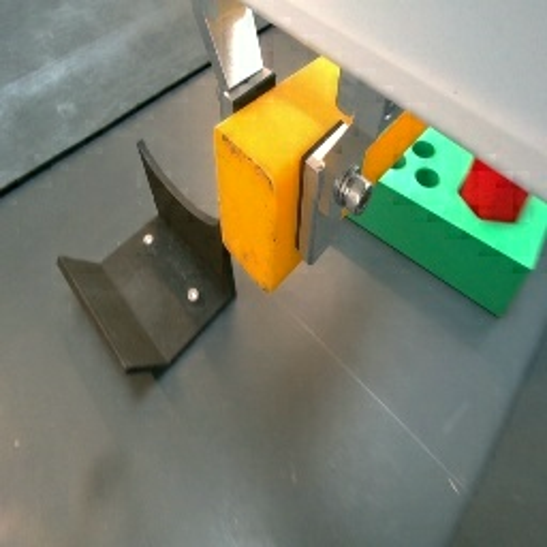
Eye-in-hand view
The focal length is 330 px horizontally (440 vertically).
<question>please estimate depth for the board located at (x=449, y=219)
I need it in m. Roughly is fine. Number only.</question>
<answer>0.27</answer>
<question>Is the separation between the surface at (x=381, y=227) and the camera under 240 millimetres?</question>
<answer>Nope</answer>
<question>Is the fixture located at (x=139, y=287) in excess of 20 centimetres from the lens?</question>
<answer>Yep</answer>
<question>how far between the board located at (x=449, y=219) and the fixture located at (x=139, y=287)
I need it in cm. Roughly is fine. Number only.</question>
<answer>28</answer>
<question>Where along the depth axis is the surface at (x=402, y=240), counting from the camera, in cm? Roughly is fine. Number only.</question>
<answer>31</answer>
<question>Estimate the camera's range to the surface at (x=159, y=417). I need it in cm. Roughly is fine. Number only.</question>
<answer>26</answer>
